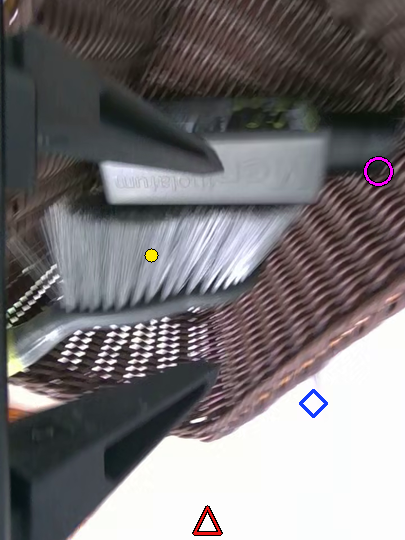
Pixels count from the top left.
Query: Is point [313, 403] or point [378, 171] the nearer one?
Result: point [378, 171]
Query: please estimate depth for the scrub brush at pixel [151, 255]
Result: 0.190 m
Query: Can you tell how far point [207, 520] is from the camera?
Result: 0.262 m
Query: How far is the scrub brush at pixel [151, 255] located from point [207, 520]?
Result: 0.195 m
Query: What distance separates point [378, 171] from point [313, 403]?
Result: 0.130 m
